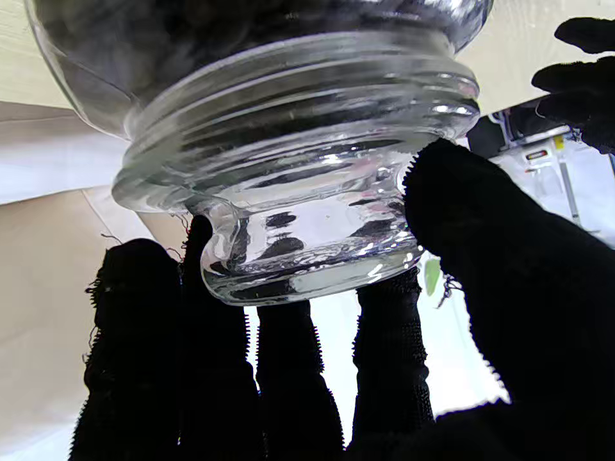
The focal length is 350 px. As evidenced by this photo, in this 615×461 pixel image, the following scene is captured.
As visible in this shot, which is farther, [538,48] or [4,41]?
[538,48]

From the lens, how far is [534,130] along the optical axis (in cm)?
258.1

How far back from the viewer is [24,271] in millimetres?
313

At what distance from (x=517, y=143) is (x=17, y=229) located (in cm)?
306.9

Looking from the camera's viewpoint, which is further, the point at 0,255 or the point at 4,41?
the point at 0,255

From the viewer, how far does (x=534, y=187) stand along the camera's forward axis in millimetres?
2761

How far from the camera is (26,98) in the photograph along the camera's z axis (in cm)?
27.9

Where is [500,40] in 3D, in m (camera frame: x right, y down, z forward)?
(0.220, -0.218, 0.407)

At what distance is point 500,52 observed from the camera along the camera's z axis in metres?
0.443

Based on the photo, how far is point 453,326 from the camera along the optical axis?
0.930 meters

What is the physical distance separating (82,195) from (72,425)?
22.3 centimetres

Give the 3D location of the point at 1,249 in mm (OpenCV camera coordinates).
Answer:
(-281, 17, 307)

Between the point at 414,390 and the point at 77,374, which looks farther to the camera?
the point at 77,374

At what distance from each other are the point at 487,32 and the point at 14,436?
593 millimetres

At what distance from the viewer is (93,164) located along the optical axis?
371mm

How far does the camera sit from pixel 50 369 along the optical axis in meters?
0.307

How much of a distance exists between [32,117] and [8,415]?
27.4 centimetres
